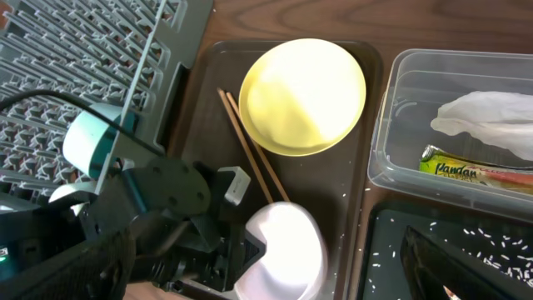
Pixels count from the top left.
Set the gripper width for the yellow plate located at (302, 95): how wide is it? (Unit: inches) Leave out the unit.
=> 7.3
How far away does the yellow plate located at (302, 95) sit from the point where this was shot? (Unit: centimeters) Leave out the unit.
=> 41.1
